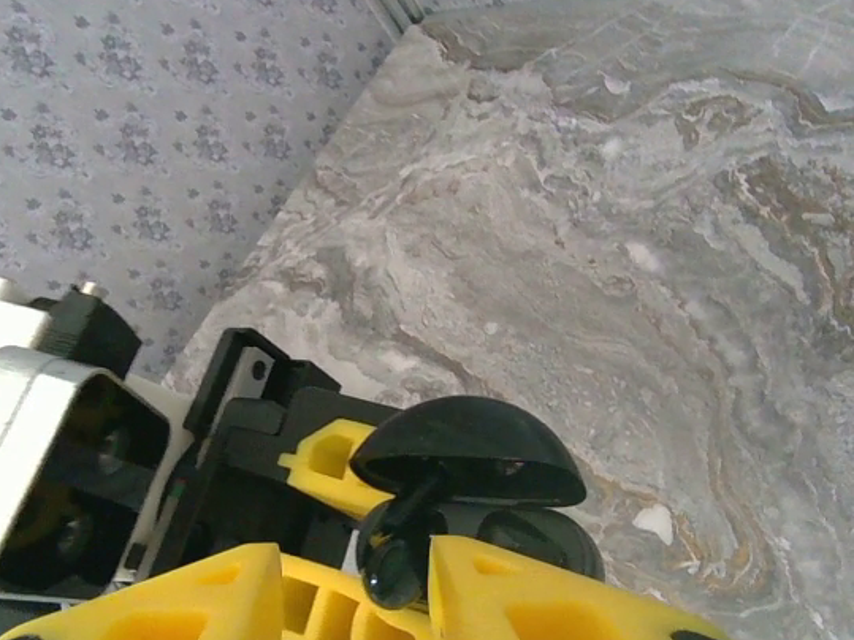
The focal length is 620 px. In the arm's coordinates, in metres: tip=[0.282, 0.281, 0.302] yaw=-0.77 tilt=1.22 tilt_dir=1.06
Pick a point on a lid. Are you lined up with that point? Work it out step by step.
Lid: pixel (466, 453)
Going straight down, the gripper lands: below the image
Offset right in the image ~ 0.012 m
Offset up in the image ~ 0.023 m
Image right, in the arm's axes = (cos(yaw), sin(yaw)) = (cos(-0.77), sin(-0.77)) = (0.718, -0.696)
Image up, in the arm's axes = (-sin(yaw), cos(yaw)) = (0.696, 0.718)
Move = offset right * image right + offset up * image up = 0.012 * (0.718, -0.696) + 0.023 * (0.696, 0.718) = (0.025, 0.008) m
New position = tip + move = (0.282, 0.281) + (0.025, 0.008) = (0.307, 0.289) m
Distance to move = sqrt(0.025**2 + 0.008**2) = 0.026 m
Lined up (within 0.02 m)? 0.026 >= 0.02, so no
